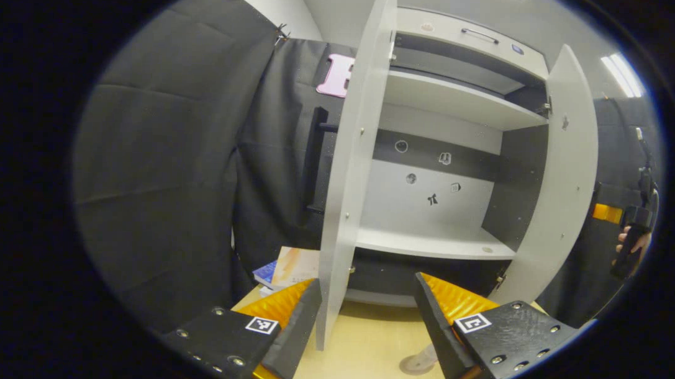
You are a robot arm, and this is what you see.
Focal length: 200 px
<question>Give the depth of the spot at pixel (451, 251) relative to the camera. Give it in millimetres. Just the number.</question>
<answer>435</answer>
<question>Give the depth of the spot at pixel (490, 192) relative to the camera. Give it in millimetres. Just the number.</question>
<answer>602</answer>
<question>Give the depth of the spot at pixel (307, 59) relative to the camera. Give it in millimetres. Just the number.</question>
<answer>928</answer>
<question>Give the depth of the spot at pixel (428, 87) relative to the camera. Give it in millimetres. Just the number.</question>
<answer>400</answer>
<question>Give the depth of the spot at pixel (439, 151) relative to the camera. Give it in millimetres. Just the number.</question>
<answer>621</answer>
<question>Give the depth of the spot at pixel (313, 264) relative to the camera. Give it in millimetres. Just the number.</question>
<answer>716</answer>
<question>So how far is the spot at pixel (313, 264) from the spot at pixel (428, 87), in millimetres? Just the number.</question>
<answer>767</answer>
